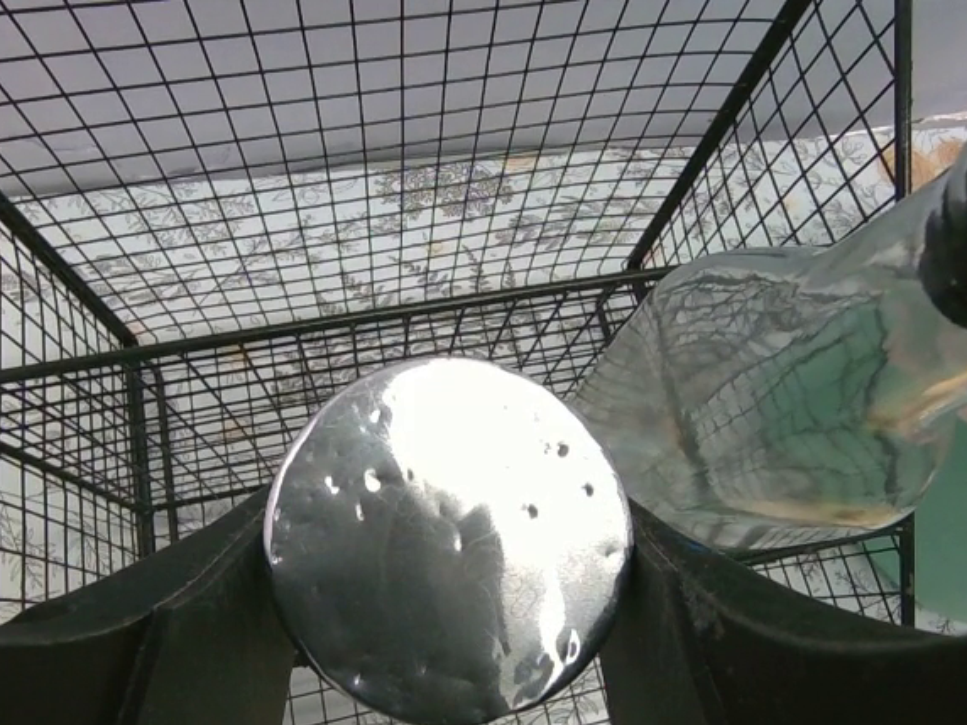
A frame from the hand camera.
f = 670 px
Please work out how wide the shiny metal disc is. A rough figure will do. Spell it out.
Fifty-six millimetres.
